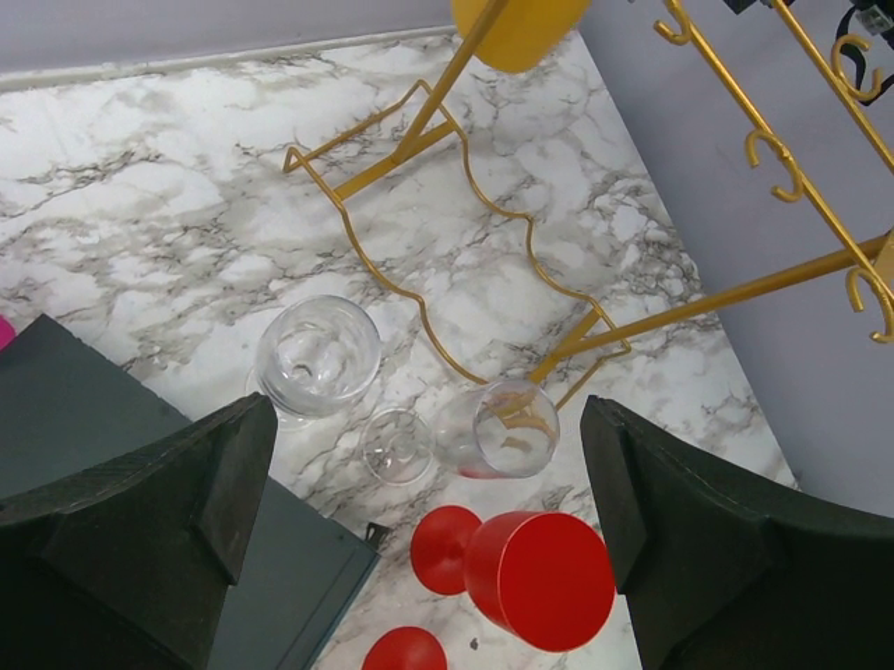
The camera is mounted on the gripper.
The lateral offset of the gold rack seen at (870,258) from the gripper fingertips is 0.215 m to the right.
